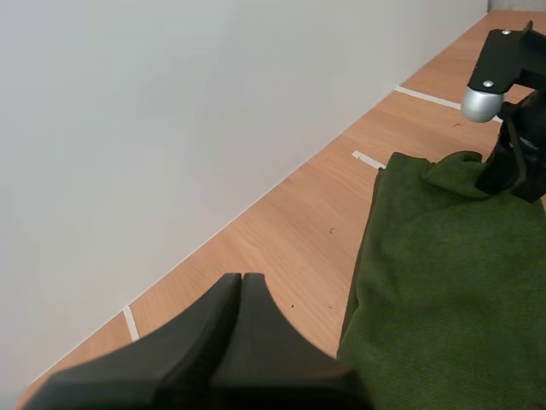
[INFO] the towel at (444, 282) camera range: 35 cm.
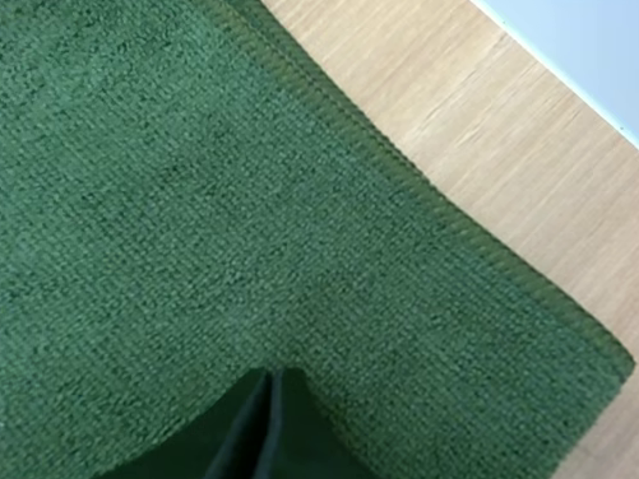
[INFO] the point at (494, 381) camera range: 11 cm.
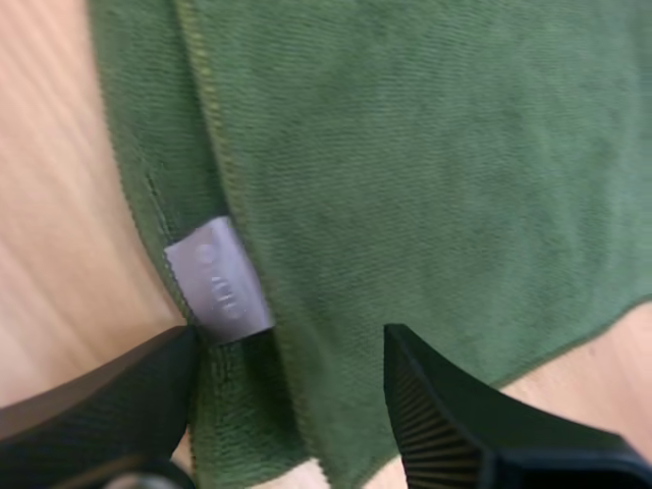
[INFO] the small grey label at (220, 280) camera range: 12 cm.
